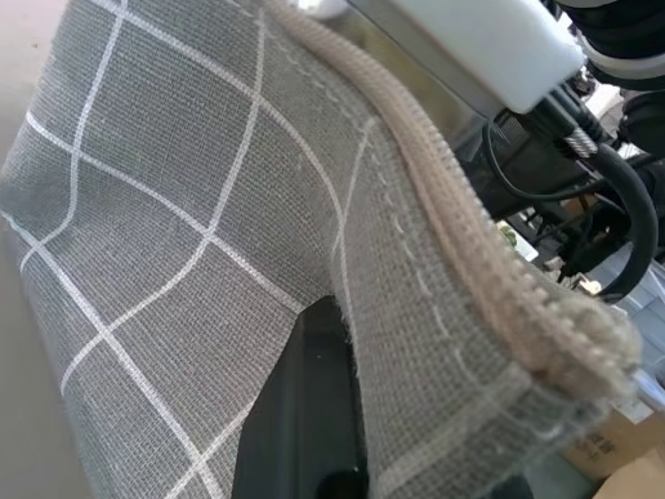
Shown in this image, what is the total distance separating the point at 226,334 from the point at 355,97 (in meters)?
0.059

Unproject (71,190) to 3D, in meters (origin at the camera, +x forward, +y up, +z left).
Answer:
(0.138, 0.016, 0.072)

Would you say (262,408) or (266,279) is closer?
(262,408)

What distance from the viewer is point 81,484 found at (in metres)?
0.094

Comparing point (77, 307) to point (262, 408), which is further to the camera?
point (77, 307)

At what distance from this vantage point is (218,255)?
11.5cm

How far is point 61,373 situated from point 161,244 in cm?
3.8

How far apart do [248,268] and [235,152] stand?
0.084ft

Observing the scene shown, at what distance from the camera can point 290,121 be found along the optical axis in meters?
0.093

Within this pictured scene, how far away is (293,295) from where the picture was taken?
0.100 metres

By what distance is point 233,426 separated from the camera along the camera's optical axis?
9.5 centimetres

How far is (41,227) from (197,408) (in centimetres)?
7.7

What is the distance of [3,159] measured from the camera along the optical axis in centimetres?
14.8

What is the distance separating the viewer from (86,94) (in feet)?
0.429

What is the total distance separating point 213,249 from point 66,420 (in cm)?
4.7

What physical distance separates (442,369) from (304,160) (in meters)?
0.048

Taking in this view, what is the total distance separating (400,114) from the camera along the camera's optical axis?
0.216ft

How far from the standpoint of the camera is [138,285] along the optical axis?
0.121 metres

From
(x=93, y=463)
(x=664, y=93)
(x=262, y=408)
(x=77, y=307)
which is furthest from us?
(x=664, y=93)

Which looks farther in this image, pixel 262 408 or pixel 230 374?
pixel 230 374

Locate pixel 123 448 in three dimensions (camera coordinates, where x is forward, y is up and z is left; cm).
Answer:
(9.9, -4.0, 4.2)

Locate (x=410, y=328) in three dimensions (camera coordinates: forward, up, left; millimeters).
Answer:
(60, -9, -9)

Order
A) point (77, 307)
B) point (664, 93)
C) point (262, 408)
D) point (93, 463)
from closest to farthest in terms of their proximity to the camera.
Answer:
point (262, 408) < point (93, 463) < point (77, 307) < point (664, 93)
